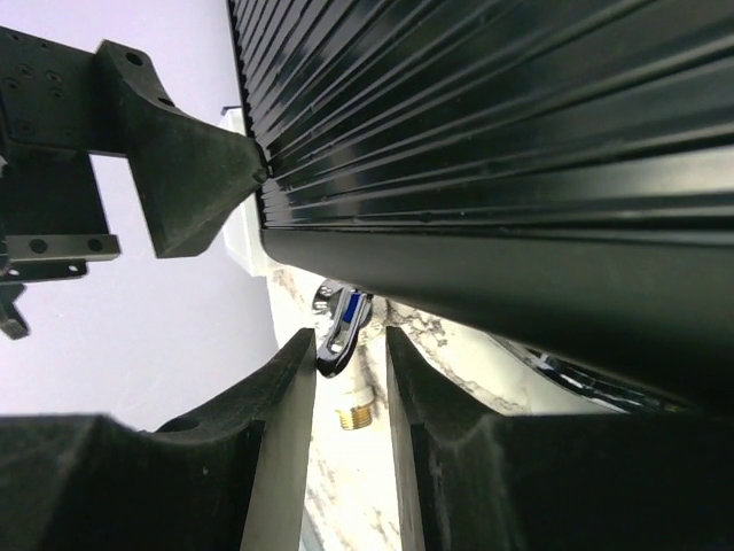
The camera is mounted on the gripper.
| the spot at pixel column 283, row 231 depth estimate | 0.140 metres |
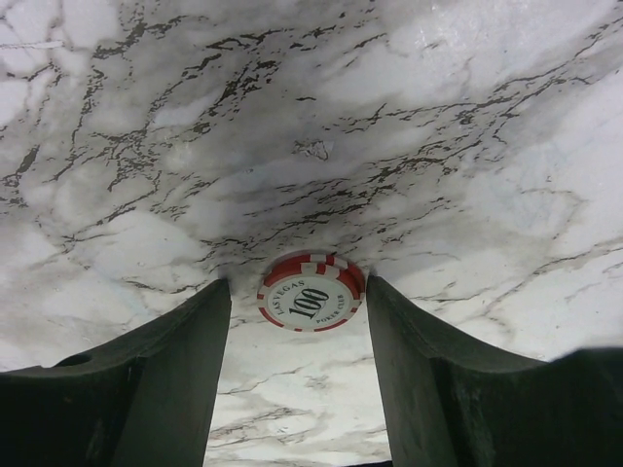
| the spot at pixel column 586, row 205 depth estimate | 0.126 metres |
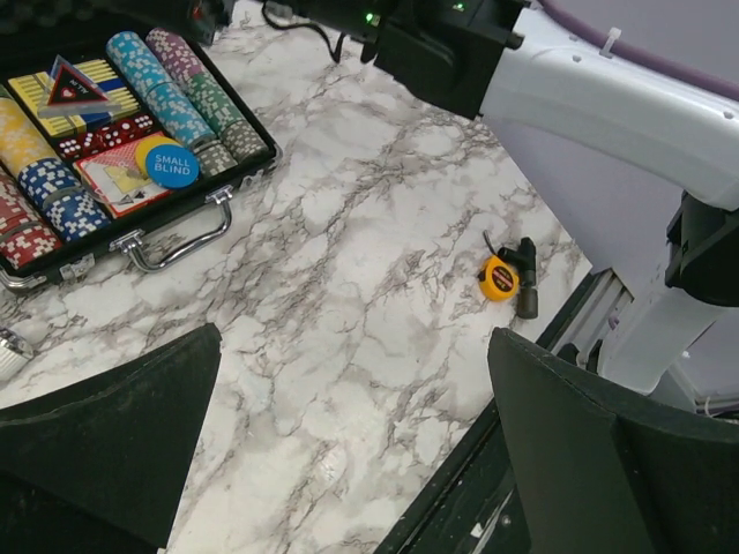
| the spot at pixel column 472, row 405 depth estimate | 0.575 metres |
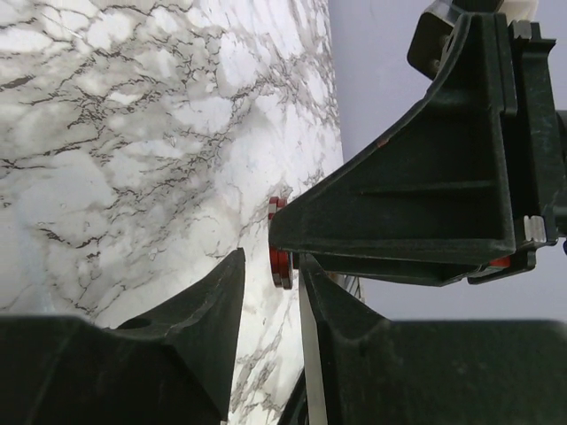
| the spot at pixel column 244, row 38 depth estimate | 0.303 metres |
